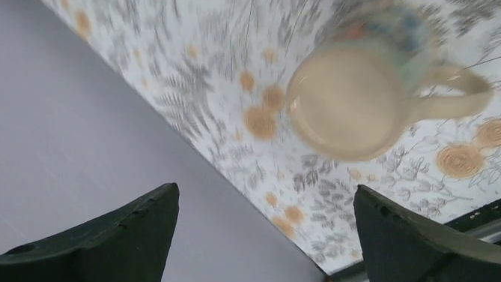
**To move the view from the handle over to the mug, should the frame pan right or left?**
left

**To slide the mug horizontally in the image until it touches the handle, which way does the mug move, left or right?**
right

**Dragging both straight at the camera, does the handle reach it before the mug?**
no

